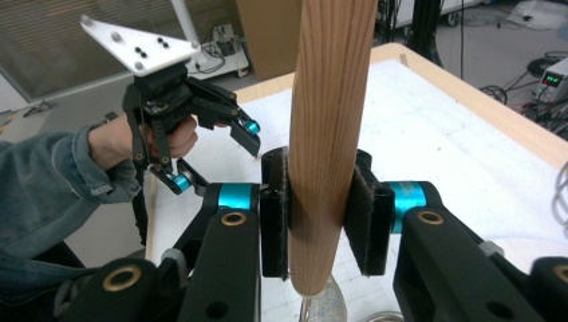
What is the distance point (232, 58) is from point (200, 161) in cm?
181.5

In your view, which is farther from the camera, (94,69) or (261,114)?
(94,69)

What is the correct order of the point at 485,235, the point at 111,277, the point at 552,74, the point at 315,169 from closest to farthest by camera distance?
the point at 111,277 → the point at 315,169 → the point at 485,235 → the point at 552,74

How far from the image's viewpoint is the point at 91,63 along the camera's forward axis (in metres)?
2.38

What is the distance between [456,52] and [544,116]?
0.78 m

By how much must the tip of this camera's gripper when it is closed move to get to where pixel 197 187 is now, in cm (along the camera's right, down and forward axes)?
(-8.6, 1.7, 14.7)

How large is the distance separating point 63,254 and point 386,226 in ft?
1.83

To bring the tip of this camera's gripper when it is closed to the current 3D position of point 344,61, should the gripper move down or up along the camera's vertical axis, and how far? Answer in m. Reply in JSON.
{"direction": "up", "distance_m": 0.029}

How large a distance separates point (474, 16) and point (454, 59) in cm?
68.2

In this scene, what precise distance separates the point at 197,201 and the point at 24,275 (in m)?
0.24

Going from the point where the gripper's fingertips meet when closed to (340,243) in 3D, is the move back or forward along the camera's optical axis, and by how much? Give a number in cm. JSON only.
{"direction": "forward", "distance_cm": 21.8}

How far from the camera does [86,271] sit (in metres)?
0.46

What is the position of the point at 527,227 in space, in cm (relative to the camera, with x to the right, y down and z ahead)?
(25.5, 7.0, 30.3)

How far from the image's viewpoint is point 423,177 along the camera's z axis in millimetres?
374

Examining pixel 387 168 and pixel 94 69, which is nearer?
pixel 387 168

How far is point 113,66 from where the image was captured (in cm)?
243.5

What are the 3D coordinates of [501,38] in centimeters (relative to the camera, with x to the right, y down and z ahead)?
(140.9, -79.2, 187.4)

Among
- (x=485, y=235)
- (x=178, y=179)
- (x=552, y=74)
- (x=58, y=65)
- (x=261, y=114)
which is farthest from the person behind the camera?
(x=58, y=65)

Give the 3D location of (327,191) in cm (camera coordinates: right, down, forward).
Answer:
(1.2, 0.9, 8.4)

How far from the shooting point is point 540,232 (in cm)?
29.7

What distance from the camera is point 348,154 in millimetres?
81

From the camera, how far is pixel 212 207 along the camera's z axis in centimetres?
7.9

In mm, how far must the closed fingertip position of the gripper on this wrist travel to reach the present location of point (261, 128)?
413

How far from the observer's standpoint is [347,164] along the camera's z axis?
0.08 meters

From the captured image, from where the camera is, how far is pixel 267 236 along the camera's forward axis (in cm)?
8.0

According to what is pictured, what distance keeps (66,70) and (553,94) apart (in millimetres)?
3197

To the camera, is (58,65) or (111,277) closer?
(111,277)
